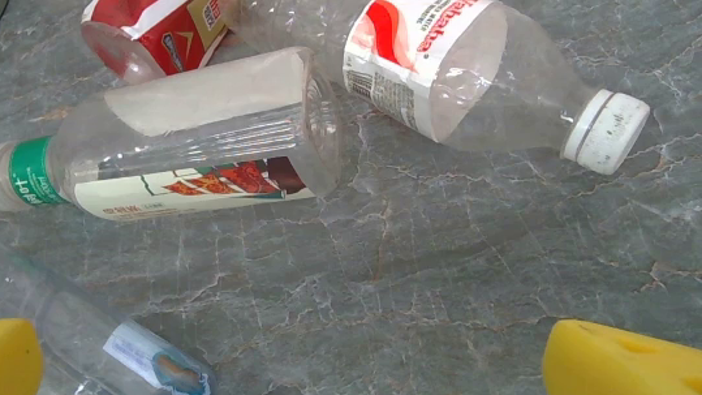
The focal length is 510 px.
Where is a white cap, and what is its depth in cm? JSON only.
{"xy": [604, 133], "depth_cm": 19.0}
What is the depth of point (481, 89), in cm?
20.7
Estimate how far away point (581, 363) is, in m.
0.083
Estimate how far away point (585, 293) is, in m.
0.199
